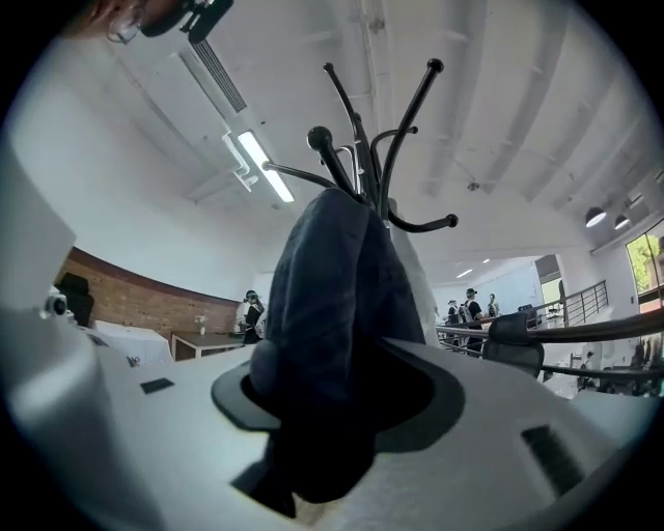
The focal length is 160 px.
Between point x=430, y=248 and point x=288, y=351, the lens is nearest to point x=288, y=351.
Comparing how far point x=336, y=167 and point x=397, y=145 are from the camera, the nearer is point x=336, y=167.
The camera's distance to point x=269, y=213 comes out to 3.23 m.
